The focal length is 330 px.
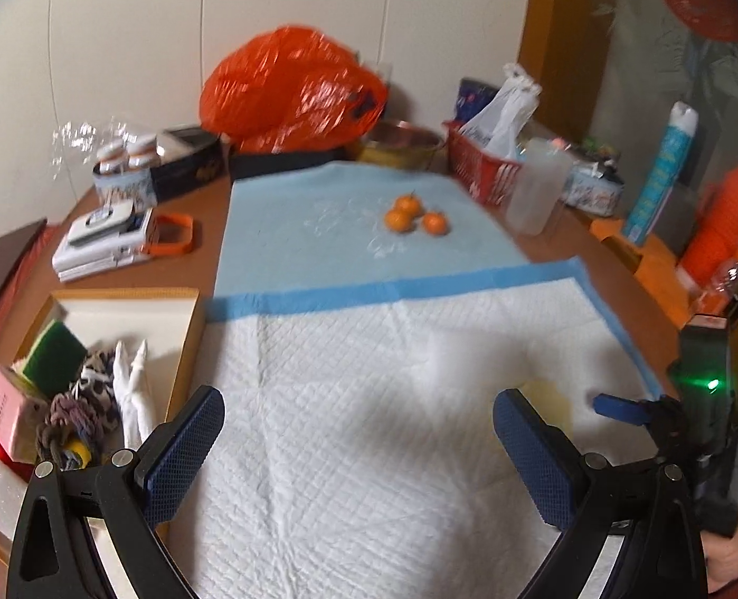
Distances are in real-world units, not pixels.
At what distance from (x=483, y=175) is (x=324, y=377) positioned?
407mm

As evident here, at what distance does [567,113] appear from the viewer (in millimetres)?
663

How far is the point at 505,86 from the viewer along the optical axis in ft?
1.494

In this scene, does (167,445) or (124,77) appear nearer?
(167,445)

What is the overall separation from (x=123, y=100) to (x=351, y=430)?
0.777 meters

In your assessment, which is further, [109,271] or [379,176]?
[379,176]

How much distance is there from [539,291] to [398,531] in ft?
1.033

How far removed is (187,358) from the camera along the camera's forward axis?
0.223m

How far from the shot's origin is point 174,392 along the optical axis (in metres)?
0.193

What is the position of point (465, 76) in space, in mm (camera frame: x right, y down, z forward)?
(245, -557, 646)

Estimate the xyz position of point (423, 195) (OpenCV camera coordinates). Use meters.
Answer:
(0.089, -0.168, 0.503)

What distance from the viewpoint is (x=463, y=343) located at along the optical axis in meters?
0.290

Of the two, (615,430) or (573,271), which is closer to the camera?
(615,430)

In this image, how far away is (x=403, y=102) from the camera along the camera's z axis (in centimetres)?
67.3

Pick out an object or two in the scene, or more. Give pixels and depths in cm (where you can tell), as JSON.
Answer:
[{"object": "spray can", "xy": [658, 170]}, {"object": "wooden tray", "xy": [180, 360], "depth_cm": 20.9}, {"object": "orange bottle", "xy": [729, 218]}, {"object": "translucent cup", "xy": [537, 194], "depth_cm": 40.4}, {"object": "green sponge", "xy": [56, 352]}, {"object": "pink block", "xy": [6, 413]}]

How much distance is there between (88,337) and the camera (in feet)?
0.769

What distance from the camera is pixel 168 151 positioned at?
0.421 meters

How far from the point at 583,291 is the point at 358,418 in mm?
346
